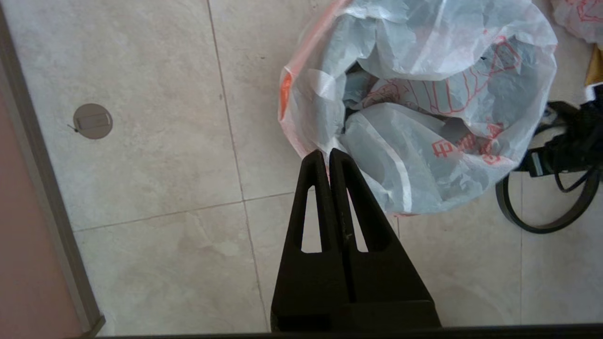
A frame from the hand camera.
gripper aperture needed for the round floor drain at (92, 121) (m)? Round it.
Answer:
0.06 meters
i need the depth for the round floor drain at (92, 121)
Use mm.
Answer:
516 millimeters
